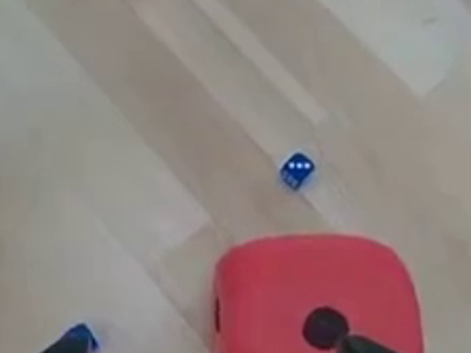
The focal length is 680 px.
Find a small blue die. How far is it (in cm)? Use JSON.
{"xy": [299, 167], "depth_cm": 36.9}
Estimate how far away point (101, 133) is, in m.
0.387
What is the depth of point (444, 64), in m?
0.400
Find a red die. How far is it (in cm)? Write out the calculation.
Pixel: (310, 291)
Edges: (217, 335), (421, 335)
Size in the image = 421 - 217 = 204 px
True size ~ 8.1 cm
Depth = focal length * true size / size in the image = 680 * 8.1 / 204 = 27.0 cm
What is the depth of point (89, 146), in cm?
38.5
